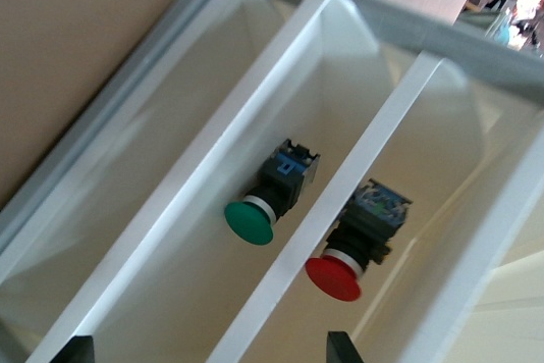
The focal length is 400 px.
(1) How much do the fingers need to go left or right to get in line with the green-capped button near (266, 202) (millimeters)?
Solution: About 29 millimeters to the right.
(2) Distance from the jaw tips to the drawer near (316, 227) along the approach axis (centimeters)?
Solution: Close to 2.4 centimeters.
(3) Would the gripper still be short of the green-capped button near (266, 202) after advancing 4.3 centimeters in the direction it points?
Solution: Yes.
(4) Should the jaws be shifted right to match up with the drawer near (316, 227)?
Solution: Yes.
